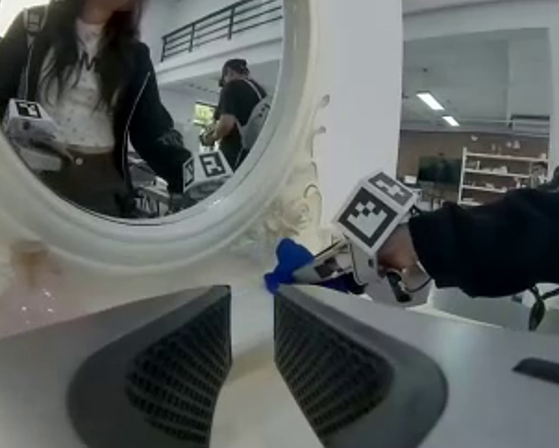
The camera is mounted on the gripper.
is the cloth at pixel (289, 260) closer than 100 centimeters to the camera yep
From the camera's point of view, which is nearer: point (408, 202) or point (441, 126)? point (408, 202)
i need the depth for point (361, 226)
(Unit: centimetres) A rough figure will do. approximately 32 centimeters
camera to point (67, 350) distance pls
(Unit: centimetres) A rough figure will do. approximately 6 centimeters
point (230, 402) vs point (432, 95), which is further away point (432, 95)
